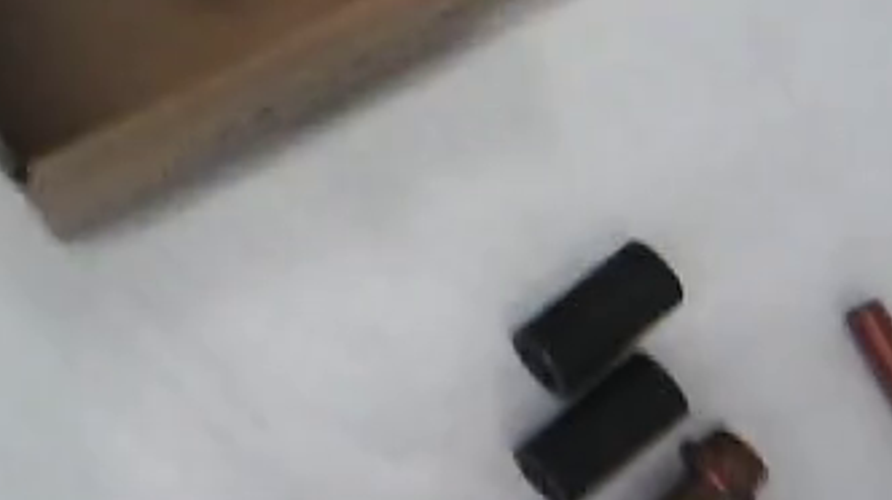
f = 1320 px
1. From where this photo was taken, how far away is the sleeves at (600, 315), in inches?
10.9
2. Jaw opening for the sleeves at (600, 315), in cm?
1.8
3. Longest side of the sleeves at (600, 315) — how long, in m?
0.037
